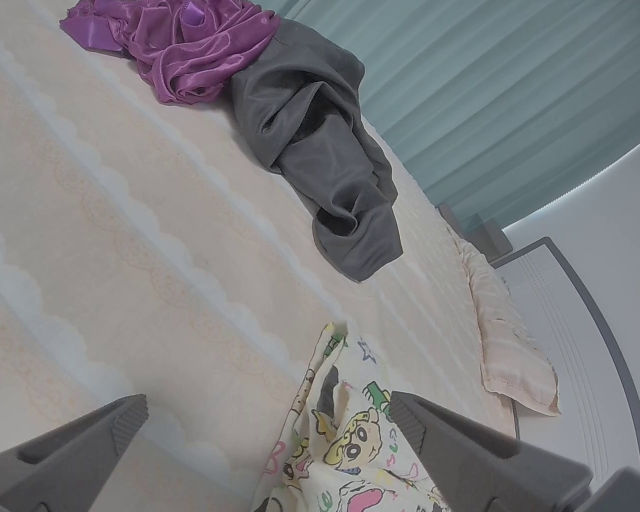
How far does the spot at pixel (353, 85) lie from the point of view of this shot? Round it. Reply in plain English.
35cm.

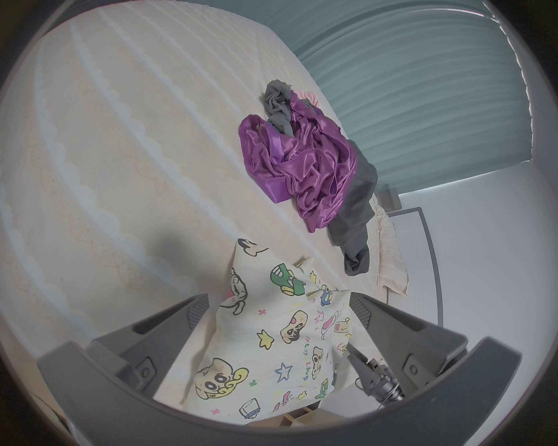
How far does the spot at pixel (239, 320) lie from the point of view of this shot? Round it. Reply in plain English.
11cm.

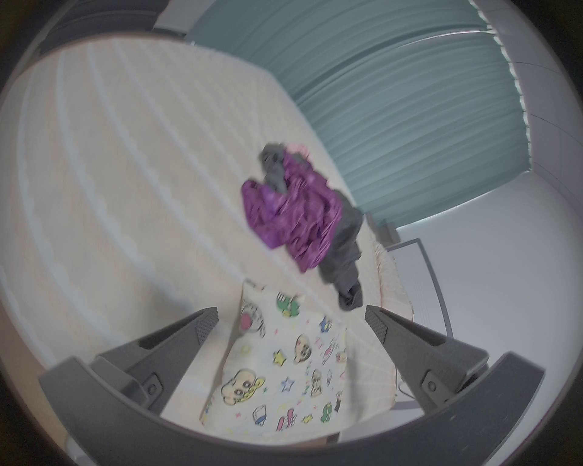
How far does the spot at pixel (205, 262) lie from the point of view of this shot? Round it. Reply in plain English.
19cm.

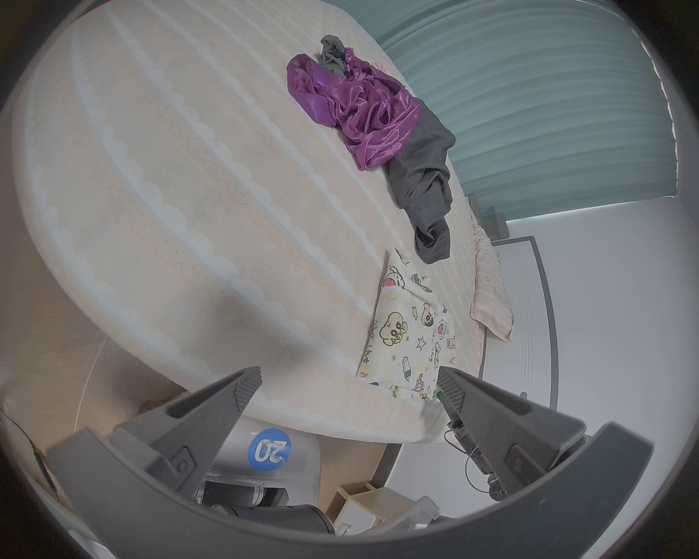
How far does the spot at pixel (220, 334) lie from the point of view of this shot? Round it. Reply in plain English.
13cm.

